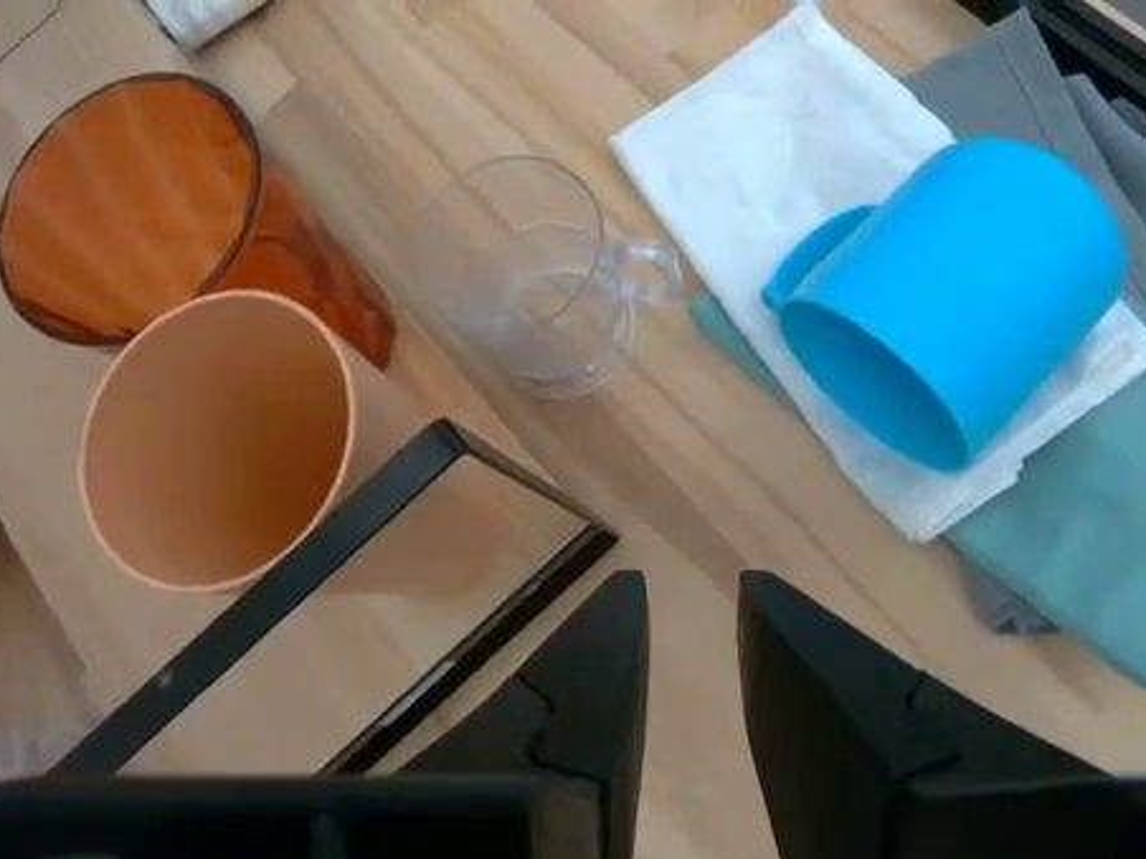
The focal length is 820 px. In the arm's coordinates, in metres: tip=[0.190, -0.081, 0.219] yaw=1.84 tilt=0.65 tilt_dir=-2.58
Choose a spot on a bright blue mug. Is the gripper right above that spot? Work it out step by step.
Bright blue mug: pixel (949, 292)
Where the gripper would land: (772, 653)
Offset right in the picture ≈ 0.061 m
Offset up in the picture ≈ 0.105 m
Picture right, in the arm's axes = (cos(yaw), sin(yaw)) = (cos(1.84), sin(1.84)) = (-0.266, 0.964)
Picture up, in the arm's axes = (-sin(yaw), cos(yaw)) = (-0.964, -0.266)
Move = offset right × picture right + offset up × picture up = 0.061 × (-0.266, 0.964) + 0.105 × (-0.964, -0.266) = (-0.117, 0.031) m
New position = tip + move = (0.190, -0.081) + (-0.117, 0.031) = (0.073, -0.050) m
Distance to move = √((-0.117)² + 0.031²) = 0.121 m
Lined up (within 0.02 m)? 0.121 ≥ 0.02, so no
